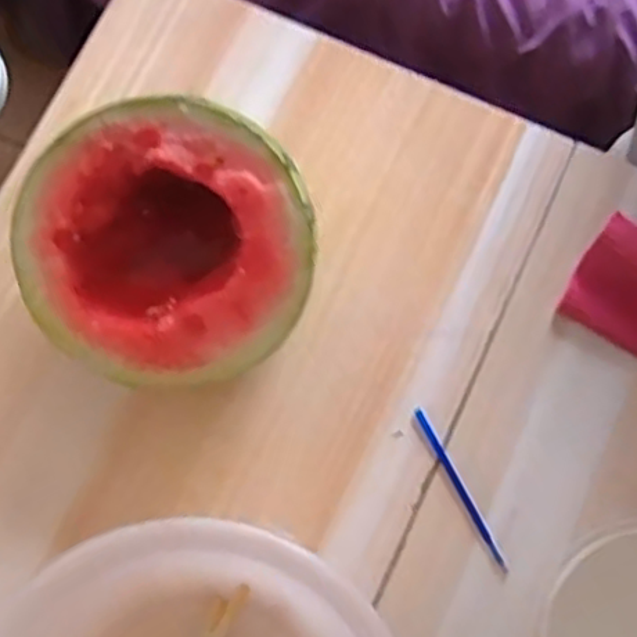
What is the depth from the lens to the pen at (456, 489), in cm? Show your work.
Opposite edges: (414, 409), (506, 572)
Actual size parallel to the image plane ≈ 11.7 cm
Apparent size = √((506 − 414)² + (572 − 409)²) = 187 px
Focal length ≈ 860 px
Depth = focal length × actual size / apparent size = 860 × 11.7 / 187 = 53.8 cm
